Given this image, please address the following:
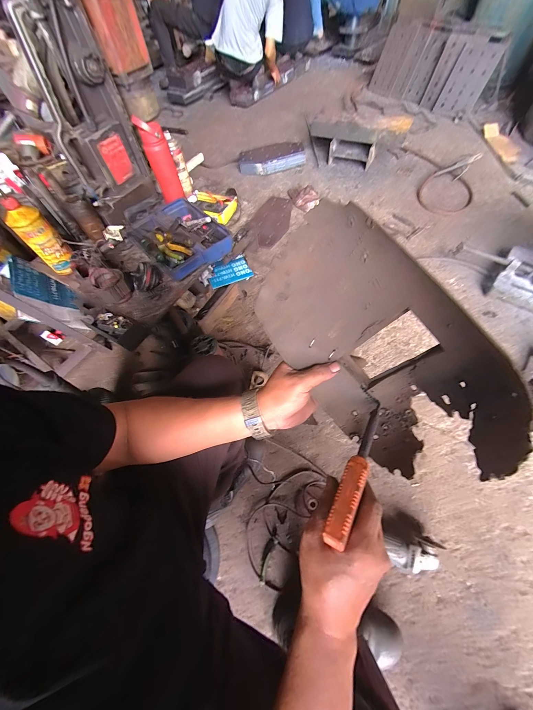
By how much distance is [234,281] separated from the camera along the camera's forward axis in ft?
3.477

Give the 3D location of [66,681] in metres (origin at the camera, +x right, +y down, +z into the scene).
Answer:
(-0.123, 0.201, 0.157)

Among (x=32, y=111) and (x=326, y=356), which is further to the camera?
(x=32, y=111)

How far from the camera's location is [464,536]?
0.684m

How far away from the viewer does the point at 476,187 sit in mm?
1412

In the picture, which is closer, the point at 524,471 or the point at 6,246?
the point at 524,471

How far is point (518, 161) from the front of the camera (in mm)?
1528

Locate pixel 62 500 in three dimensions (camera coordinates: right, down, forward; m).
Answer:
(-0.183, 0.130, 0.229)

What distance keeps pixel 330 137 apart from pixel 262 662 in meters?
2.214

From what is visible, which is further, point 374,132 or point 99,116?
point 374,132

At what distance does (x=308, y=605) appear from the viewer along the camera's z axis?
0.248 meters

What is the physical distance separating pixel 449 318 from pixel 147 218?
902 millimetres

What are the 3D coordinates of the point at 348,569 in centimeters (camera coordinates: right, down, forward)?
(7.7, 20.0, 23.9)

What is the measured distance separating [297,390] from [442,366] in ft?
0.524

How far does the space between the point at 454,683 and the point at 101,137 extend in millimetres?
1649

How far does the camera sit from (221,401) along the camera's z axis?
36.9 cm

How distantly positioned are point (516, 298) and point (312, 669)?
129.3cm

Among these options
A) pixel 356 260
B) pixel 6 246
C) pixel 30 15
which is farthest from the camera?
pixel 6 246

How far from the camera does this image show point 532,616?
0.600 meters

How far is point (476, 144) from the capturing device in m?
1.671

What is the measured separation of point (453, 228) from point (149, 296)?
1.459m

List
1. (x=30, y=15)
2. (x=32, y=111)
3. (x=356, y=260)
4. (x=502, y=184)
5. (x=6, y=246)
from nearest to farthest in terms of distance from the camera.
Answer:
(x=356, y=260)
(x=30, y=15)
(x=32, y=111)
(x=6, y=246)
(x=502, y=184)

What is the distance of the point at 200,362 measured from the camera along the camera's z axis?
45.8 centimetres
